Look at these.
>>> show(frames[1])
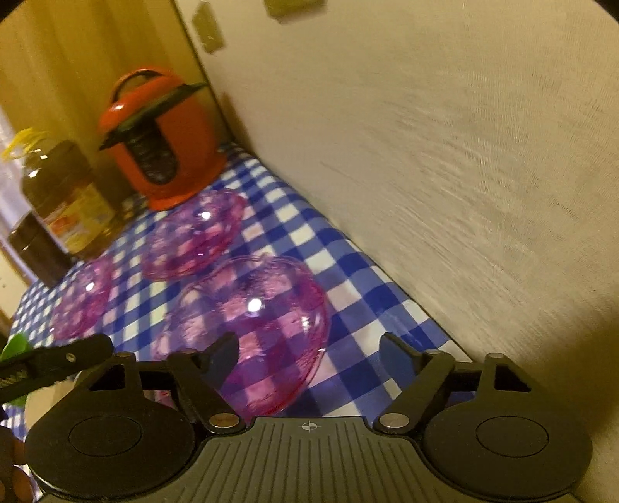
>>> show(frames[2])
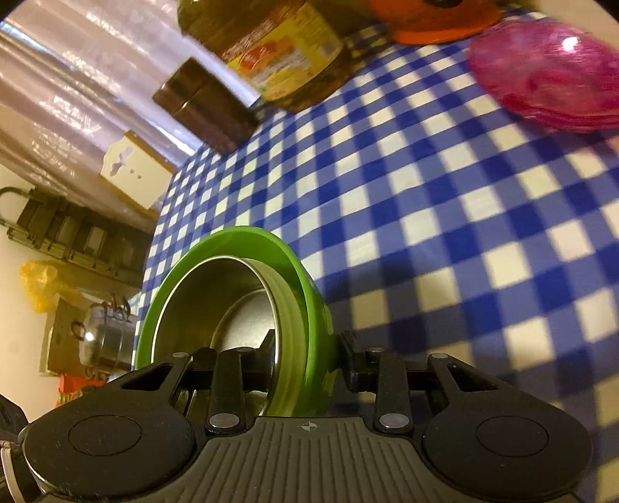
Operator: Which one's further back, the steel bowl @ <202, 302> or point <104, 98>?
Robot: point <104, 98>
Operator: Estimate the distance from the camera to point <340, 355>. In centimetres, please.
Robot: 11.9 cm
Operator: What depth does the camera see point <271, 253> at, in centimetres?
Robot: 15.1 cm
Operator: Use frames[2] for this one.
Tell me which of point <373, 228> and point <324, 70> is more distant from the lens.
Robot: point <324, 70>
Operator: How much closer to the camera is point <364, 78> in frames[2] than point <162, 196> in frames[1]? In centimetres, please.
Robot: 16.8 cm
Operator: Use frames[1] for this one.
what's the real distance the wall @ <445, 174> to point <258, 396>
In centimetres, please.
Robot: 22.9 cm
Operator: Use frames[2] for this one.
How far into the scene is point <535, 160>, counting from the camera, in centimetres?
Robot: 17.1 cm
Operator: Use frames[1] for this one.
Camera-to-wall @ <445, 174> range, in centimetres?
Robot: 14.1 cm
